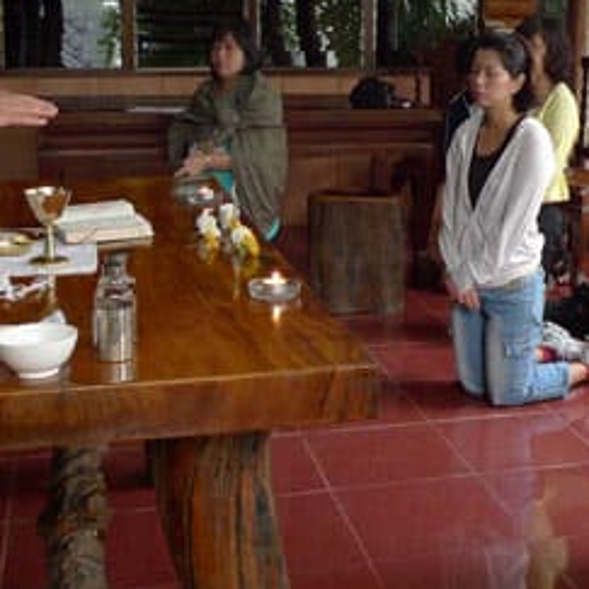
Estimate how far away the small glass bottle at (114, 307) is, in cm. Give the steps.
Endpoints: (114, 251), (114, 363)
Physical size ≈ 18.8 cm
Size in the image = 363 - 251 = 112 px
Focal length ≈ 1110 px
Distance = focal length × physical size / size in the image = 1110 × 18.8 / 112 = 186.3 cm
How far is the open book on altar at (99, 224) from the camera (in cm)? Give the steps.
Endpoints: (56, 227), (150, 221)
Physical size ≈ 24.3 cm
Size in the image = √((150 - 56)² + (227 - 221)²) = 94 px
Distance = focal length × physical size / size in the image = 1110 × 24.3 / 94 = 286.9 cm
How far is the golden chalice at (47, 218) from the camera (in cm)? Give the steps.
Endpoints: (44, 184), (57, 264)
Physical size ≈ 18.5 cm
Size in the image = √((57 - 44)² + (264 - 184)²) = 81 px
Distance = focal length × physical size / size in the image = 1110 × 18.5 / 81 = 253.5 cm
